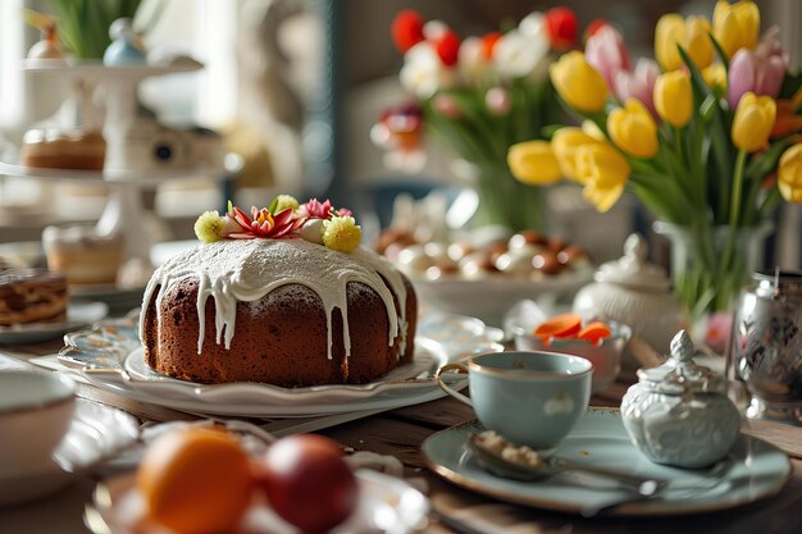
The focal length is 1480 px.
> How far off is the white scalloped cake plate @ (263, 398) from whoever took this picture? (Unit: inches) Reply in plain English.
41 inches, roughly.
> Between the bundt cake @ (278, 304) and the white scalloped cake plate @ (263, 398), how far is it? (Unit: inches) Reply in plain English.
Close to 4 inches.
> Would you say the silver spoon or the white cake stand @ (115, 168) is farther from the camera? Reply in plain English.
I'd go with the white cake stand.
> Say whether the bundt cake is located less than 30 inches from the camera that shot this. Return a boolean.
False
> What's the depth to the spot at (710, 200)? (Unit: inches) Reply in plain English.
Estimated at 54 inches.
